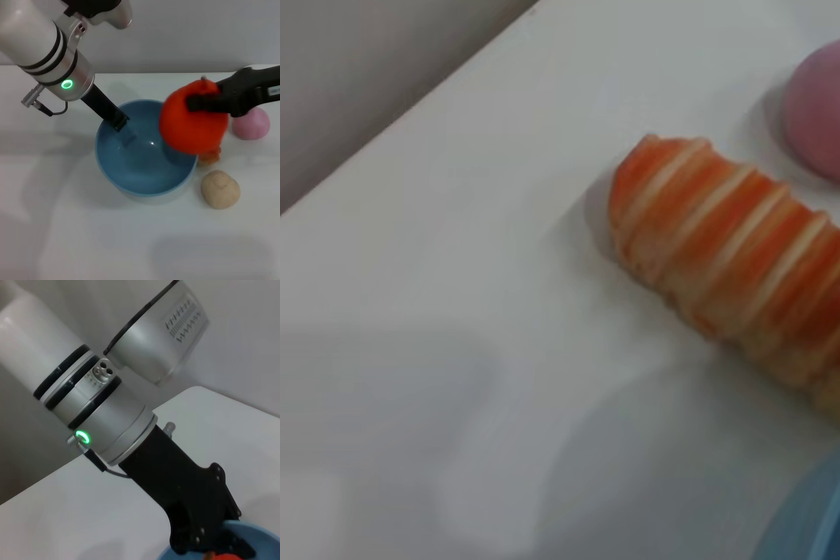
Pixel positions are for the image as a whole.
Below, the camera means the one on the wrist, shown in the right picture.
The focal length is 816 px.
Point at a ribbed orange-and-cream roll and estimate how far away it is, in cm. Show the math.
Position in the image: (781, 299)
Edges: (736, 347), (824, 215)
Apparent size = sqrt((824 - 736)^2 + (347 - 215)^2) = 159 px
True size ≈ 5.8 cm
Distance from the camera = focal length * true size / apparent size = 816 * 5.8 / 159 = 29.8 cm
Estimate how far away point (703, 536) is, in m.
0.28
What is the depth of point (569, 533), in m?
0.28
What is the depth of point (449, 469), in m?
0.29
